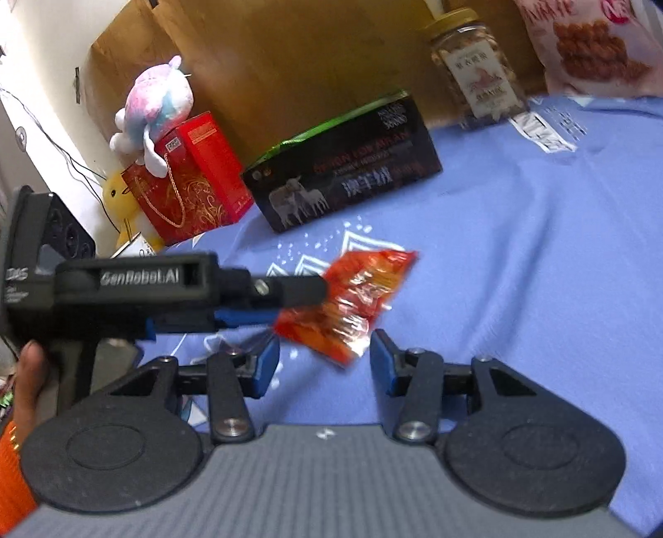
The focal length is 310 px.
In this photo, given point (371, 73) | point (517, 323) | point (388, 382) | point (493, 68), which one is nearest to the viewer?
point (388, 382)

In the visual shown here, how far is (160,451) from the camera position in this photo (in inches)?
1.73

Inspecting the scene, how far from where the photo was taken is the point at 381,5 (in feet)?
1.074

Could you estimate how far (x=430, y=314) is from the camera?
0.518 ft

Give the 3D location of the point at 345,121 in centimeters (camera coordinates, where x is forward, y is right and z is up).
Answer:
(26.8, 2.1, 13.4)

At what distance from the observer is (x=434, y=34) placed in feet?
0.936

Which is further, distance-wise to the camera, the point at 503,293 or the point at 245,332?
the point at 245,332

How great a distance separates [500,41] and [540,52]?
0.210 ft

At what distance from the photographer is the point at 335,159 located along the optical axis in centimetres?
29.1

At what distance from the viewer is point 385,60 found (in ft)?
1.285

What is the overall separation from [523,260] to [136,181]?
24.11 inches

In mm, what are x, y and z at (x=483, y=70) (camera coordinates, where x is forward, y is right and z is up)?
(279, 193, 234)

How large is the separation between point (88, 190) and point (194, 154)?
20.59 inches

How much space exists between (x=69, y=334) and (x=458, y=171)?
0.322 meters

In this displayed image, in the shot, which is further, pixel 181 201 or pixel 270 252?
pixel 181 201

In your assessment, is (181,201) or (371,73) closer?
(371,73)

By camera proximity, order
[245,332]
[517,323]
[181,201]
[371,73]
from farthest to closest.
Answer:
[181,201] → [371,73] → [245,332] → [517,323]

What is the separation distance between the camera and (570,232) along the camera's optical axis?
13.5cm

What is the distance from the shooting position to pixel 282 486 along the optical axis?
0.041 meters

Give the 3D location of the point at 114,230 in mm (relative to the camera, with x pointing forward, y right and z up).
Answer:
(743, -608, 98)

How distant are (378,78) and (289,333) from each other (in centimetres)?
41.4

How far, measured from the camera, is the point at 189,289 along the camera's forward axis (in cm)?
10.6

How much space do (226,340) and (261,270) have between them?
88 millimetres
